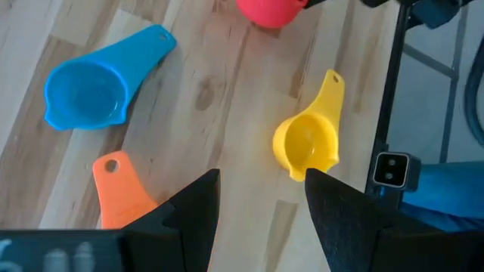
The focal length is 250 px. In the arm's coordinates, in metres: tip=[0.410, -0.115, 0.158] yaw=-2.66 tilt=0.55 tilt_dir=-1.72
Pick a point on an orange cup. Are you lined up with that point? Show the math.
Orange cup: at (120, 188)
Spot straight below the gripper: (201, 168)
Offset right in the image ≈ -0.074 m
Offset up in the image ≈ -0.013 m
Image right, in the arm's axes = (cos(yaw), sin(yaw)) = (cos(-2.66), sin(-2.66)) = (-0.886, -0.463)
Image up, in the arm's axes = (-sin(yaw), cos(yaw)) = (0.463, -0.886)
Move = offset right * image right + offset up * image up = -0.074 * (-0.886, -0.463) + (-0.013) * (0.463, -0.886) = (0.060, 0.046) m
New position = tip + move = (0.410, -0.115) + (0.060, 0.046) = (0.470, -0.069) m
Distance to move = sqrt(0.060^2 + 0.046^2) = 0.076 m
Lined up (within 0.02 m)? 0.076 >= 0.02, so no
